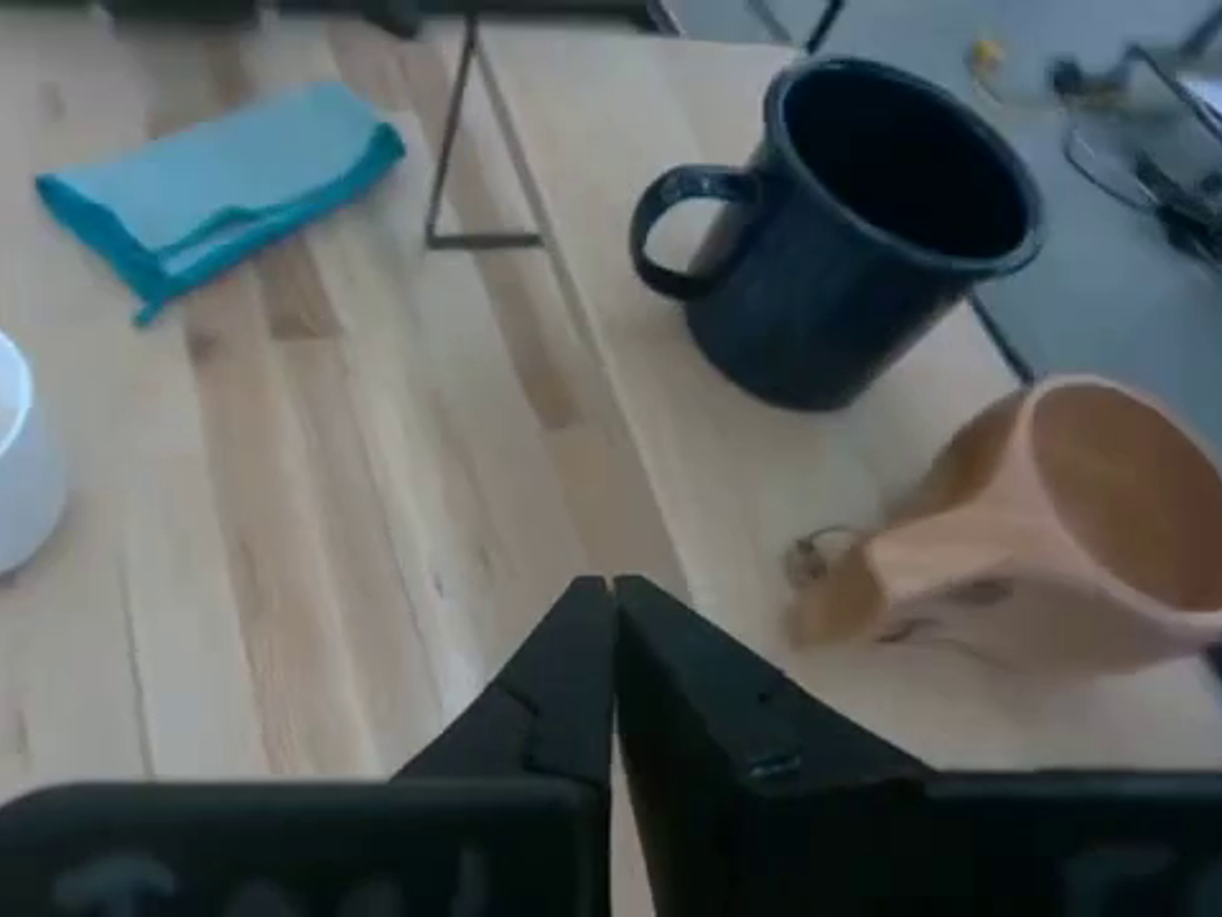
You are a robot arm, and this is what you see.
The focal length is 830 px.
- How far should the cloth at (222,184) move left/right, up/down and forward/back, in the camera's frame, to reach where the dark mug at (856,225) is?
- 276 mm to the right, 90 mm down and 231 mm back
- Does the dark mug measure narrower than 40 mm?
- No
